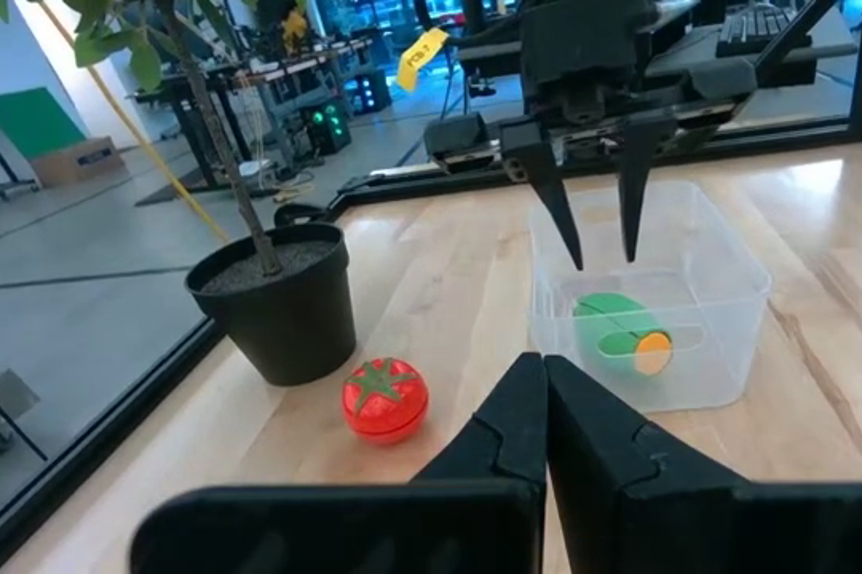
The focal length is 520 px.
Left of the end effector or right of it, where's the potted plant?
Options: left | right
left
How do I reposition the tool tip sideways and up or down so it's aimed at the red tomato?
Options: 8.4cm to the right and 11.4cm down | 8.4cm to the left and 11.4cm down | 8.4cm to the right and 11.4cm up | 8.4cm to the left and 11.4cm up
8.4cm to the left and 11.4cm down
